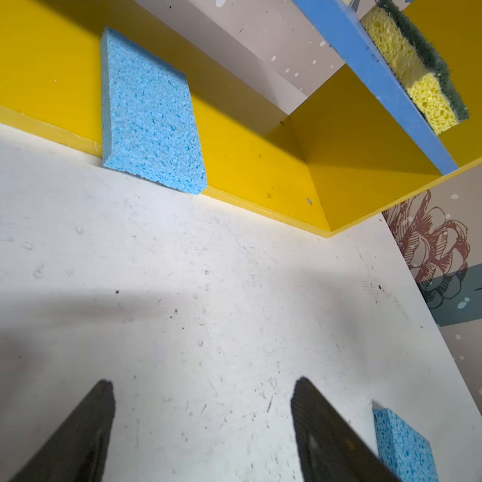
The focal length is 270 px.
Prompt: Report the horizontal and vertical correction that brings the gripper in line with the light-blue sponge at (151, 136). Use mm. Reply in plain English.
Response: 35 mm to the left and 60 mm up in the gripper's frame.

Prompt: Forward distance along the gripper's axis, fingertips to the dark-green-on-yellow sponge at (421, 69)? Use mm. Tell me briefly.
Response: Something like 161 mm.

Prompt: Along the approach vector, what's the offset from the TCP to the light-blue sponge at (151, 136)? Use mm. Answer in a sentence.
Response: I'd say 136 mm.

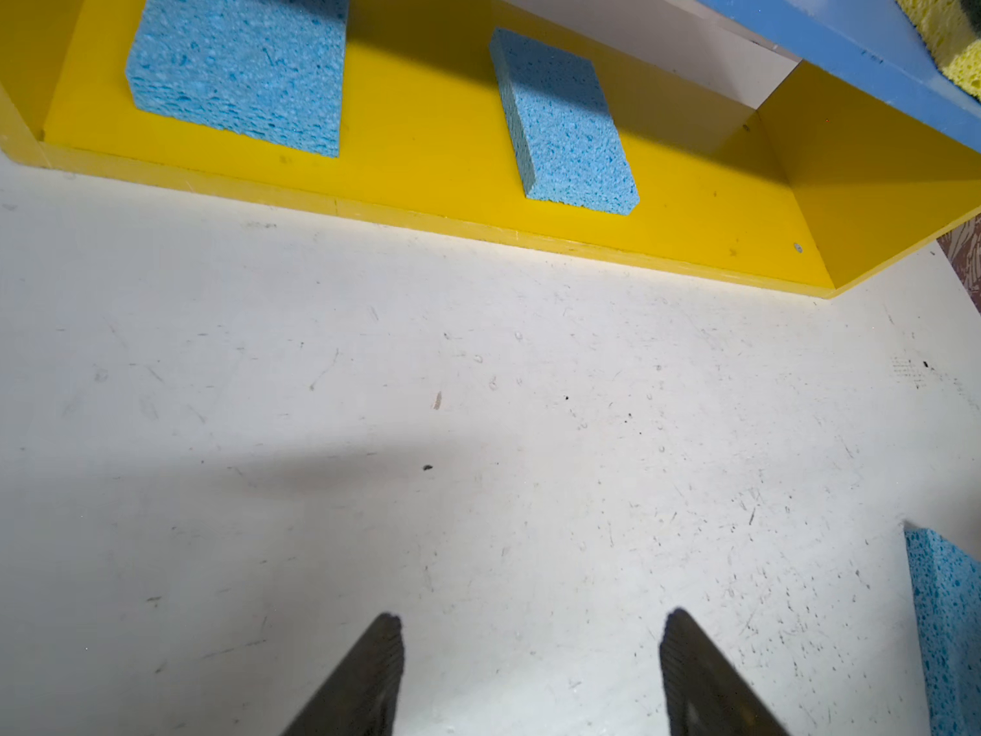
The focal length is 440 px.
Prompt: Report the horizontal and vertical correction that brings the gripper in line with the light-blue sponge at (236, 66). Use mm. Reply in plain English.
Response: 125 mm to the left and 116 mm up in the gripper's frame.

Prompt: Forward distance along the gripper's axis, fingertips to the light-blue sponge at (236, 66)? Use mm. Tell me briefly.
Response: Something like 160 mm.

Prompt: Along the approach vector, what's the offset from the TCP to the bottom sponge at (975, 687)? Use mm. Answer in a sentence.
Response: I'd say 89 mm.

